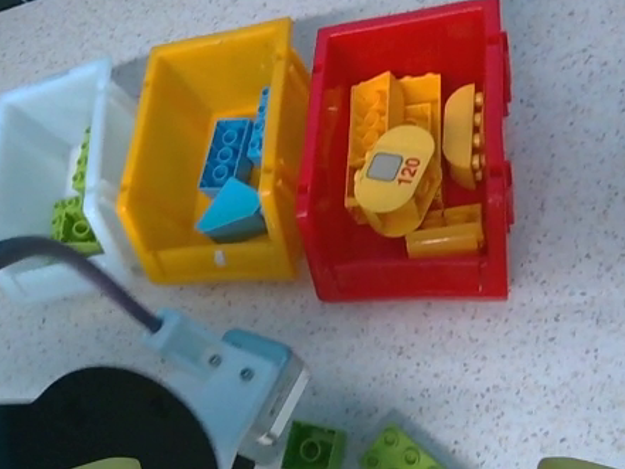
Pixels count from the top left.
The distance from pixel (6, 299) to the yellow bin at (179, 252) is 222 millimetres.
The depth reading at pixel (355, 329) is 376 millimetres.
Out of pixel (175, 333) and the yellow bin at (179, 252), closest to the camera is pixel (175, 333).
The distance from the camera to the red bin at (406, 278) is 337 millimetres.
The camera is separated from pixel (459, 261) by 323 millimetres.
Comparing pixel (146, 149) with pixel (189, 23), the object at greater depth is pixel (189, 23).
